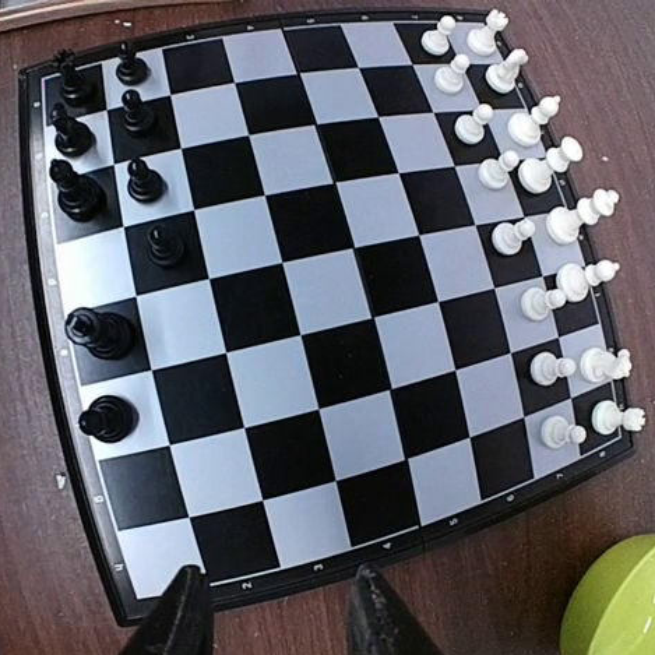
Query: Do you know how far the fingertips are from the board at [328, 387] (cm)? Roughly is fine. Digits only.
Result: 11
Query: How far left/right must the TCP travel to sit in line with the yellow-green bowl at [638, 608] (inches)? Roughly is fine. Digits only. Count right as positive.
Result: 9
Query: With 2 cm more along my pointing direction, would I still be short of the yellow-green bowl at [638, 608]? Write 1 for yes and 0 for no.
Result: 1
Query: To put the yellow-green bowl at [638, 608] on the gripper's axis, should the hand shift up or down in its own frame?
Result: down
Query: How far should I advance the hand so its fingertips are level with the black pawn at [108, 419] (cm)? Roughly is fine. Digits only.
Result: 8
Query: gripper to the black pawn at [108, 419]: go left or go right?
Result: left
